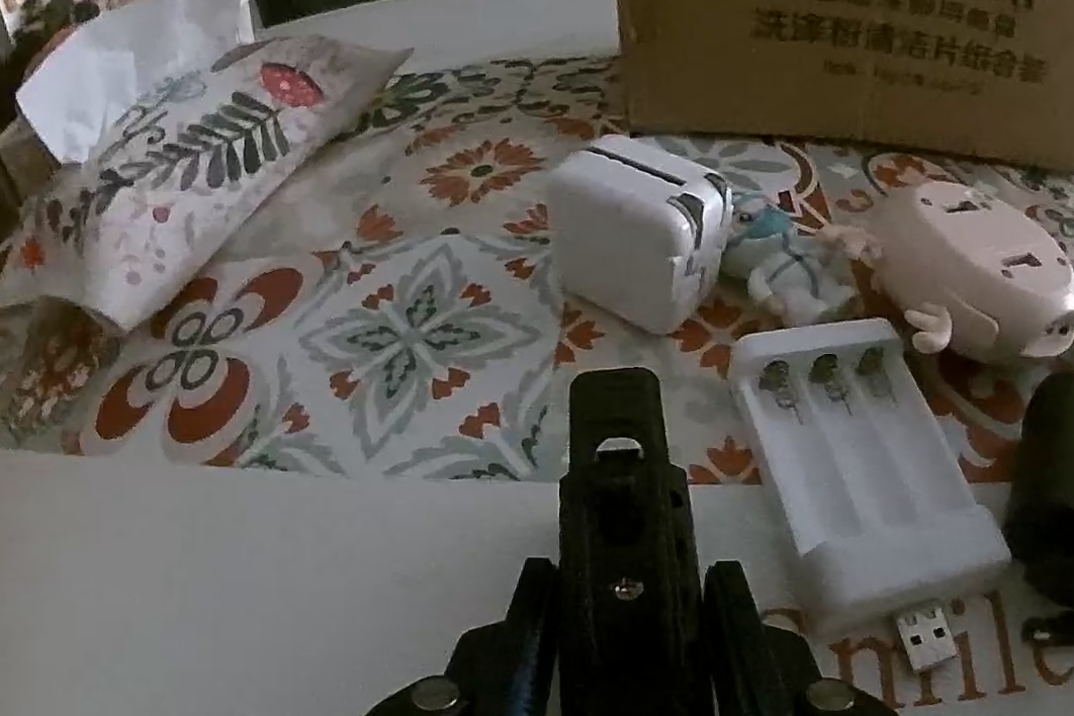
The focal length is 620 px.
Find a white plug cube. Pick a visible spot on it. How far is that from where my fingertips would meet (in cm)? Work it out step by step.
Where the fingertips would meet: at (630, 586), depth ≈ 13.1 cm
White plug cube: at (639, 242), depth ≈ 14.8 cm
Forward = object depth − fingertip depth = 14.8 − 13.1 = 1.7 cm
Right of the fingertips ≈ 0.2 cm
Down from the fingertips ≈ -7.9 cm
Total distance = √(forward² + right² + down²) = √(1.7² + 0.2² + (-7.9)²) = 8.1 cm
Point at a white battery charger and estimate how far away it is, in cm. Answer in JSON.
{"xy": [862, 474], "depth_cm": 13.6}
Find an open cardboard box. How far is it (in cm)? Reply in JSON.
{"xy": [872, 19], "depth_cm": 18.5}
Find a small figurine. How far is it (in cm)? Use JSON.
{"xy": [771, 252], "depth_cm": 16.8}
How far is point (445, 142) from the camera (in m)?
0.258
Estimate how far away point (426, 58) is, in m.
0.347
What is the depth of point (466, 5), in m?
0.439
